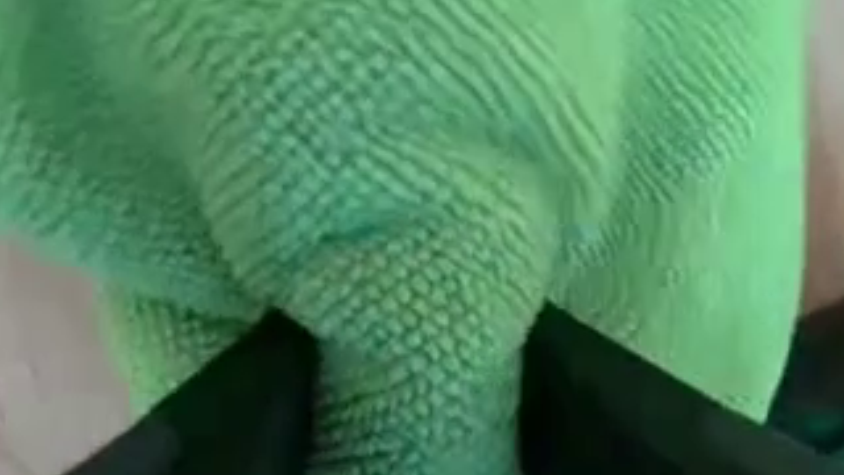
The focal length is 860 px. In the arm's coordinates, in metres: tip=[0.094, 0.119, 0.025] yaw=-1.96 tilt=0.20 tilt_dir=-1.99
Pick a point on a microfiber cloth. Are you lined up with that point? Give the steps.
Microfiber cloth: at (296, 3)
Going straight down, the gripper lands at: (428, 339)
Error right in the picture ≈ -0.017 m
Error up in the picture ≈ 0.043 m
Picture right, in the arm's axes = (cos(yaw), sin(yaw)) = (cos(-1.96), sin(-1.96)) = (-0.379, -0.925)
Picture up, in the arm's axes = (-sin(yaw), cos(yaw)) = (0.925, -0.379)
Move = error right × picture right + error up × picture up = -0.017 × (-0.379, -0.925) + 0.043 × (0.925, -0.379) = (0.046, -0.001) m
Target = tip + move = (0.094, 0.119) + (0.046, -0.001) = (0.140, 0.118) m
Length of the move = √(0.046² + (-0.001)²) = 0.046 m
Lined up (within 0.02 m)? 0.046 ≥ 0.02, so no
